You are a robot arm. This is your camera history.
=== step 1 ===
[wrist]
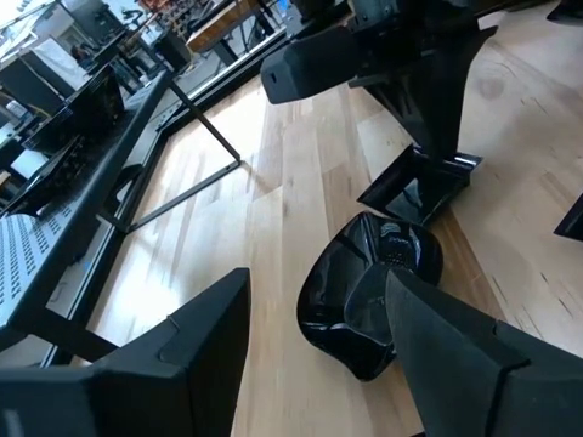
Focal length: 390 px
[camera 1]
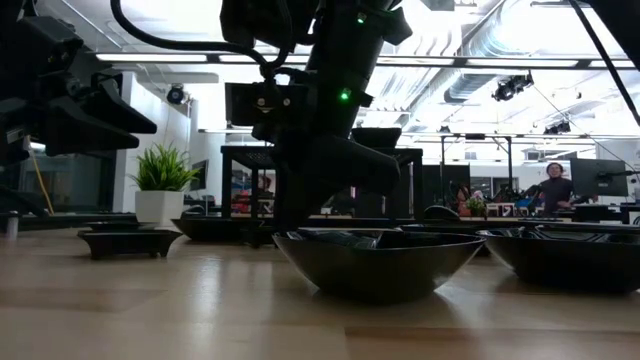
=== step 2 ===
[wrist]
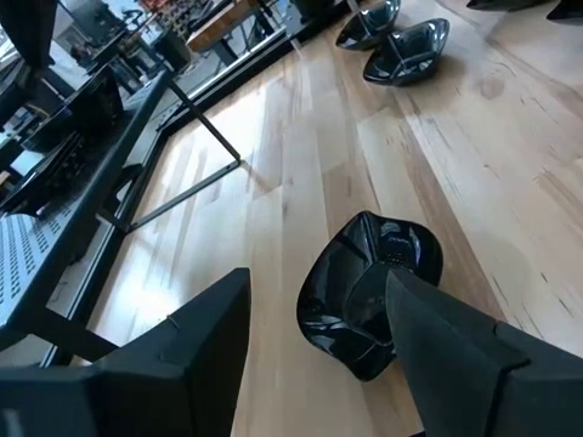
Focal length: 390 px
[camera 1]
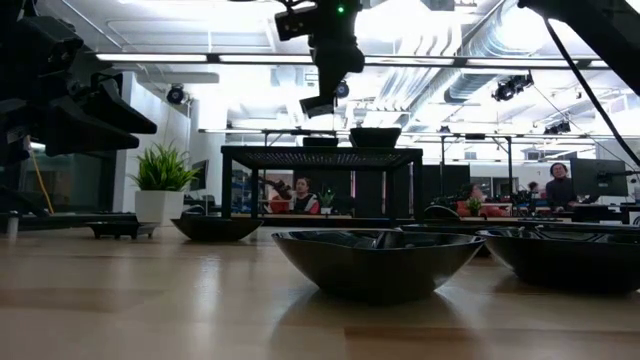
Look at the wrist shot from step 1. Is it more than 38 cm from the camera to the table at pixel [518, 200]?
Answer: no
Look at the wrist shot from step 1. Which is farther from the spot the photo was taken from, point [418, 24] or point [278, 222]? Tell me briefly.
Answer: I think point [278, 222].
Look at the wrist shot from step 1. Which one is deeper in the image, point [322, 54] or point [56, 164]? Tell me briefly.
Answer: Point [56, 164] is deeper.
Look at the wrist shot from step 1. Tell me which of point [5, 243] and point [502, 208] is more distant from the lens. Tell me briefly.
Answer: Point [5, 243] is further.
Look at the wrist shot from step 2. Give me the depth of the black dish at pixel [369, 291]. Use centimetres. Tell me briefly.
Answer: Around 23.8 cm.
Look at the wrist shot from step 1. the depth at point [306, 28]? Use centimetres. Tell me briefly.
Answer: Point [306, 28] sits about 65.8 cm away.
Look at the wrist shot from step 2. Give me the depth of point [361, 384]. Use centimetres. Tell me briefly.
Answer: 20.9 cm from the camera.
